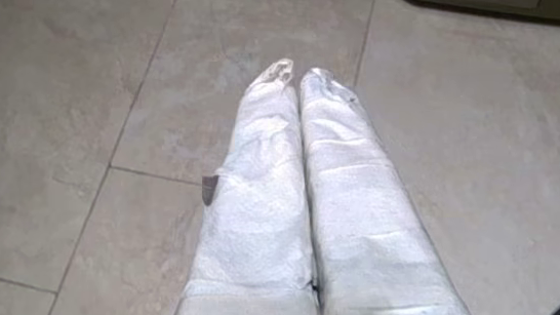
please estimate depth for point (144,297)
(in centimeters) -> It's roughly 92.7 cm from the lens.
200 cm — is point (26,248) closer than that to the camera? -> Yes
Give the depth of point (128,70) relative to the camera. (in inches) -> 43.7 in or so.
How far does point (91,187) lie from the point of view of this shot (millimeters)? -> 1011 mm, roughly.
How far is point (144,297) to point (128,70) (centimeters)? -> Just about 39.4 cm.
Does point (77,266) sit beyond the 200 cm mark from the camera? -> No
